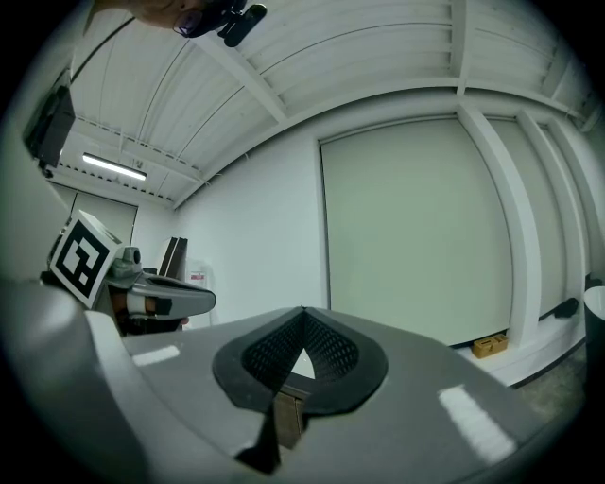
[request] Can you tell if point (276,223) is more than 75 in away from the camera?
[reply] no
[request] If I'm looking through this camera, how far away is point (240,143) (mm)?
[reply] 1521 mm
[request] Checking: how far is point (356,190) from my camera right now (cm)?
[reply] 108.4 cm
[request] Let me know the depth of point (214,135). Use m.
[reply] 1.335 m
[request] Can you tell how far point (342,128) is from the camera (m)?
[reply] 1.131 m
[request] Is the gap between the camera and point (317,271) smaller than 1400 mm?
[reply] yes
